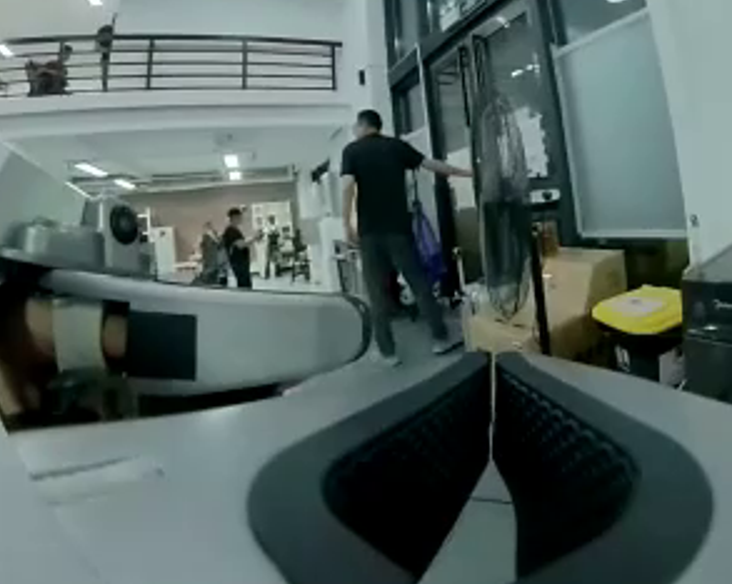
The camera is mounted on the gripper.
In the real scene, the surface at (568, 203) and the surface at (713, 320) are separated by 1.65 m, point to point.
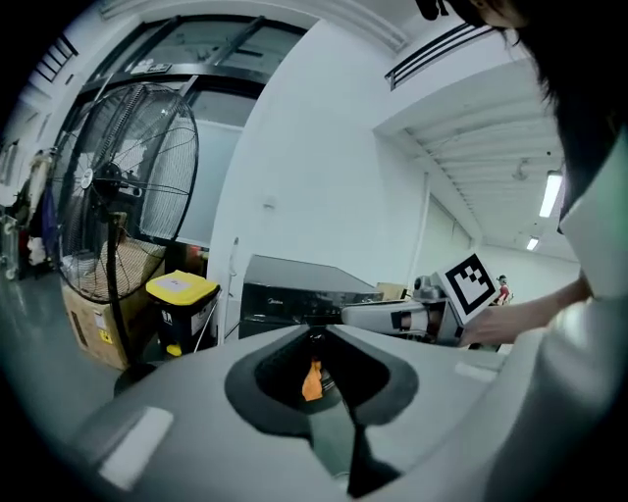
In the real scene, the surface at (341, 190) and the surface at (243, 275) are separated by 1.09 m, point to point.
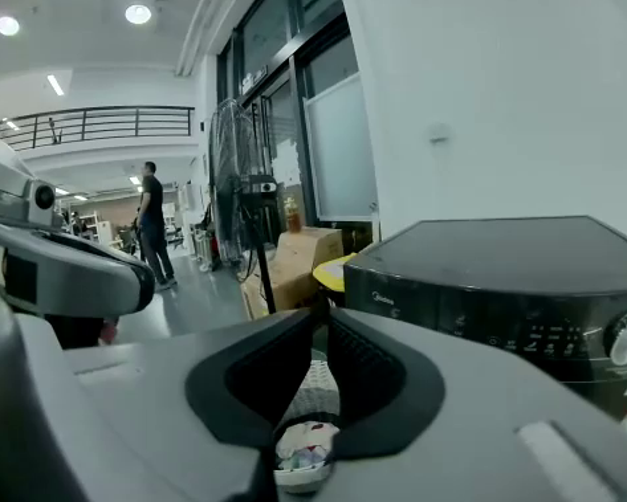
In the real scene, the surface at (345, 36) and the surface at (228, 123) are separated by 1.55 m, point to point.
